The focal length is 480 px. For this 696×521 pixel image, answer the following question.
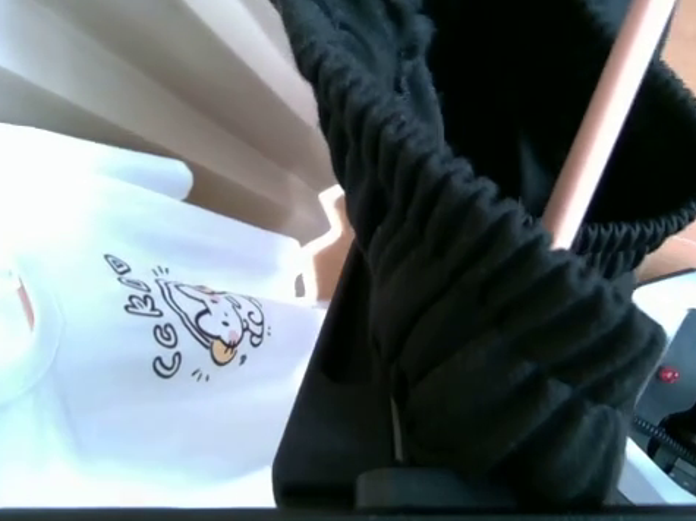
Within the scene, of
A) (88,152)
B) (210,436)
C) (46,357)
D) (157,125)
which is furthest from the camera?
(157,125)

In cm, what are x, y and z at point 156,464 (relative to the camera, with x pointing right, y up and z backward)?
(-16.6, -17.8, -42.3)

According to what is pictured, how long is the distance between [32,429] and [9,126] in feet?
1.065

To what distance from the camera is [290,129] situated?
3.559 feet

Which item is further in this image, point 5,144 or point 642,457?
point 642,457

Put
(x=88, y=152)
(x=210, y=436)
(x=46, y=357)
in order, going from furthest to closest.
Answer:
(x=88, y=152) → (x=210, y=436) → (x=46, y=357)

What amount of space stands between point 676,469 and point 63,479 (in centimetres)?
95.8

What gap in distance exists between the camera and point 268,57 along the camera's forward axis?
0.971 m

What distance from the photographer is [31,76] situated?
1.790ft

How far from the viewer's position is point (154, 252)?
0.647 m

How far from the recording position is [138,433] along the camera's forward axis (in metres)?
0.439

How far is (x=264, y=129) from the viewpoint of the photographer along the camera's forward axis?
40.90 inches

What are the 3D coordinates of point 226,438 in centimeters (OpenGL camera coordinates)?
(-12.4, -18.4, -50.1)

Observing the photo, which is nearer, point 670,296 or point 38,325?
point 38,325

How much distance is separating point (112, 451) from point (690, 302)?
942mm

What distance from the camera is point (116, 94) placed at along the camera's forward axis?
0.675 m

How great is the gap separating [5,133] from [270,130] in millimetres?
601

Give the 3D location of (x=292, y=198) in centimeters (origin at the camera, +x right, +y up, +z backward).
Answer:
(-13.4, 15.6, -119.8)

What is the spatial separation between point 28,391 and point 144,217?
0.316 m

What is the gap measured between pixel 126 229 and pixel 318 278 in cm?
81.2

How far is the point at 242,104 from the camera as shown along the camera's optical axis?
93.5cm

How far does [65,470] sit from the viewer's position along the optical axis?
1.189 feet

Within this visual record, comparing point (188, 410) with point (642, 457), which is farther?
point (642, 457)
